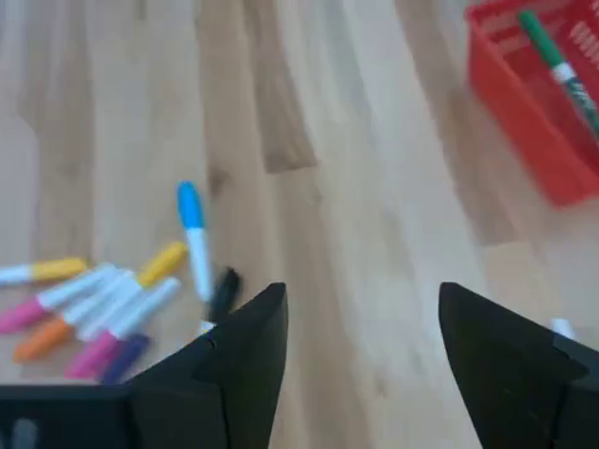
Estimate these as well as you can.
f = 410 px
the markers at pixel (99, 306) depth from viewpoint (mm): 274
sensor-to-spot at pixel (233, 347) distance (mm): 71
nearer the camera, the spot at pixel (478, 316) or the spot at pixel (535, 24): spot at pixel (478, 316)
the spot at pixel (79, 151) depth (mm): 328
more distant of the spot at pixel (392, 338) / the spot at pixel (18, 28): spot at pixel (18, 28)
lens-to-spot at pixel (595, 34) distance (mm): 286
